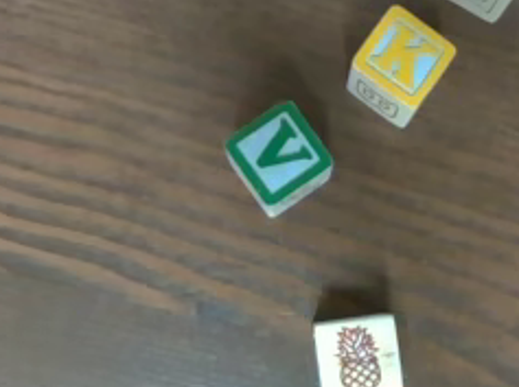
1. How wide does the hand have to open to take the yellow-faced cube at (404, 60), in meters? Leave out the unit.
0.030
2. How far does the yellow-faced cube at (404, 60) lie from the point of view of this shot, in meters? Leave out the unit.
0.268
